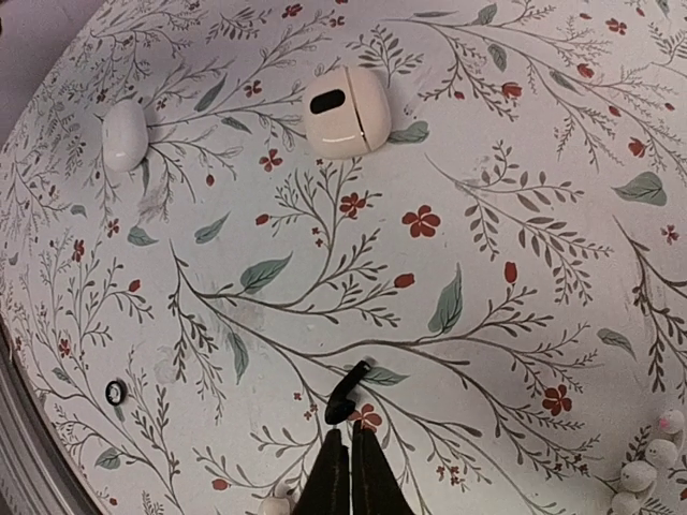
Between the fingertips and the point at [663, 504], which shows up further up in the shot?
the fingertips
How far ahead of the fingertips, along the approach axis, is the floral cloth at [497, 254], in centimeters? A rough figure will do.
roughly 8 centimetres
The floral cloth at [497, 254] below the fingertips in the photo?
no
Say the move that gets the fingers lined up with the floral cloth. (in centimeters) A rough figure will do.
right by 7 centimetres, up by 2 centimetres
